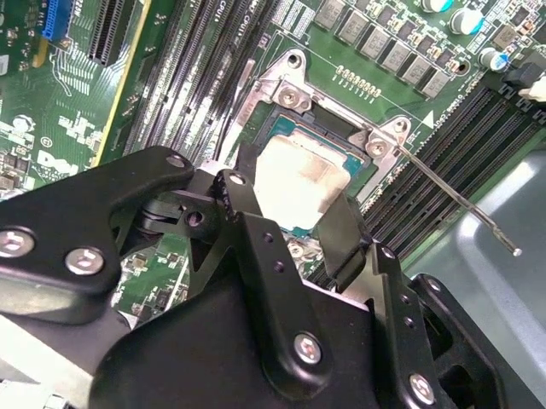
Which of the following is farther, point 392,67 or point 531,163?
point 531,163

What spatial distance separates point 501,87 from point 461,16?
0.103ft

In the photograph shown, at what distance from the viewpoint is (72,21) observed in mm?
130

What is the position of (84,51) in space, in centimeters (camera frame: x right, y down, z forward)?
(-7.6, -6.1, 13.6)

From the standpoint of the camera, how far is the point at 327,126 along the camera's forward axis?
0.152 metres

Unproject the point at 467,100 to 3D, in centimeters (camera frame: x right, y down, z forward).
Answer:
(8.5, -4.4, 14.6)

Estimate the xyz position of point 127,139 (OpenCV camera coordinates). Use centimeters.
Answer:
(-6.6, -2.9, 15.3)

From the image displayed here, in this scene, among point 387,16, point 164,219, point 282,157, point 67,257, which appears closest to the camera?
point 67,257

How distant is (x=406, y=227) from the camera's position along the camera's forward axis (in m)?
0.181

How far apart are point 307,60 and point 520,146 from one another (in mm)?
106

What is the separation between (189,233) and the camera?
4.12 inches

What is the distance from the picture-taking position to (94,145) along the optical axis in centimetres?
15.8

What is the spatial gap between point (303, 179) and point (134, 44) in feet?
0.289

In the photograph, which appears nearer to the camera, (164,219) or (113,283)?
(113,283)

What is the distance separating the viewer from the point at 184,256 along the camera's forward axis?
197 mm

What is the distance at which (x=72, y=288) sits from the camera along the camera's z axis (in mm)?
56

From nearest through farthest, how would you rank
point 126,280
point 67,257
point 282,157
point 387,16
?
point 67,257, point 387,16, point 282,157, point 126,280

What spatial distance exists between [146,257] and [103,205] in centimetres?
13.1

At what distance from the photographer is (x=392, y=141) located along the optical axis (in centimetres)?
15.1

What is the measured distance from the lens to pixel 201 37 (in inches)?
5.21

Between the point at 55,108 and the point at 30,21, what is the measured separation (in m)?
0.043

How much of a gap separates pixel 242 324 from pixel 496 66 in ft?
0.449

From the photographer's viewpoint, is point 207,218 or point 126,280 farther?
point 126,280
